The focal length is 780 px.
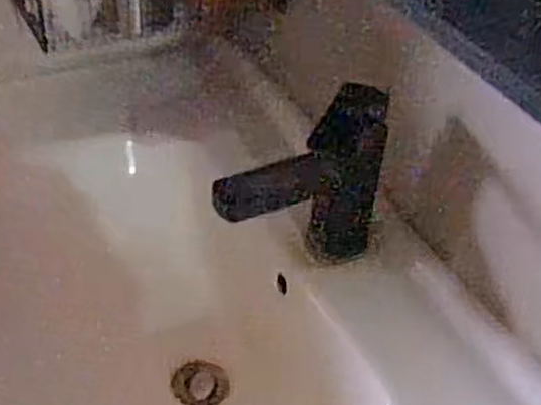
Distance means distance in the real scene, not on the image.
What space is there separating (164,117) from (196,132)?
4.2cm

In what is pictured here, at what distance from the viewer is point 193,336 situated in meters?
0.865

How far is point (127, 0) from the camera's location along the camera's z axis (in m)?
0.807

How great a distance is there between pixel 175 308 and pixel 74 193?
17.9 centimetres

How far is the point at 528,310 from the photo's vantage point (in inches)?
25.52

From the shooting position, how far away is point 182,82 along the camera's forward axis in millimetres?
919

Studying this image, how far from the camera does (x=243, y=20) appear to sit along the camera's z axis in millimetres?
890

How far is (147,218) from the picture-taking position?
91.0cm

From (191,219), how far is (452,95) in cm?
34.7

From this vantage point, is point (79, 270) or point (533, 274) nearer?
point (533, 274)

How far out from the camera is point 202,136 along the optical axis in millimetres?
919

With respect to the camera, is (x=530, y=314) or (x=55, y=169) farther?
(x=55, y=169)

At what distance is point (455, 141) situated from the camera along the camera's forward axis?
696 millimetres

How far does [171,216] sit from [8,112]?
0.217m

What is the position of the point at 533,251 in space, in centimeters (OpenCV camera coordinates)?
(21.5, 4.0, 63.8)

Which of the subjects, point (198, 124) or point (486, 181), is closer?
point (486, 181)

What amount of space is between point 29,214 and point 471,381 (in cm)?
53.6

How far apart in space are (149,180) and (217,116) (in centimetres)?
10.9

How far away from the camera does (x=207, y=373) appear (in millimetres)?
813

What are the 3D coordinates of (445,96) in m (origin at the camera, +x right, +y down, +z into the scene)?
(0.152, -0.091, 0.695)

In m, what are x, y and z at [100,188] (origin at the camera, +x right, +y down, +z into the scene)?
(-0.198, -0.014, 0.917)
